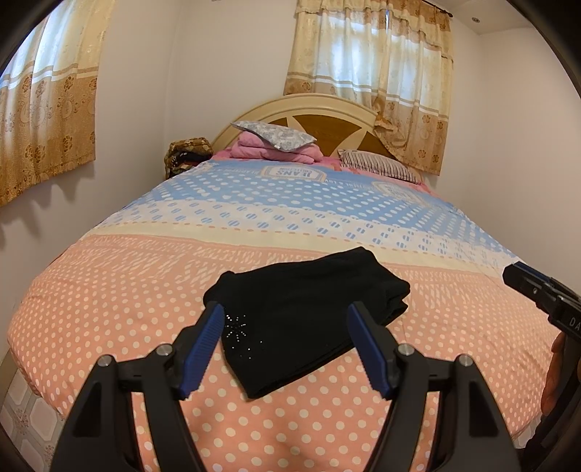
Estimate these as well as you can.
Q: distance between the point at 351,117 and the bed near 109,308, in centimeters?
about 194.1 centimetres

Find the depth of the bed near 109,308. Report lengths in centimeters.
about 24.7 centimetres

What's the depth to the point at 161,419, in centimeters?
about 4.2 centimetres

How far back from the lens is the point at 351,117, in centimeters?
about 154.6 centimetres

Which one is deeper in the image, the point at 182,117 or the point at 461,346?
the point at 182,117

For my depth test, please say which of the point at 204,423 and the point at 454,142 is the farther object.
the point at 454,142

How far away does the point at 293,72 sit from the point where this was shot, in centimeters?
about 139.4 centimetres

Please estimate how far the point at 454,142 lies from the point at 161,419. Report lengths in centimeters.
about 264.6 centimetres

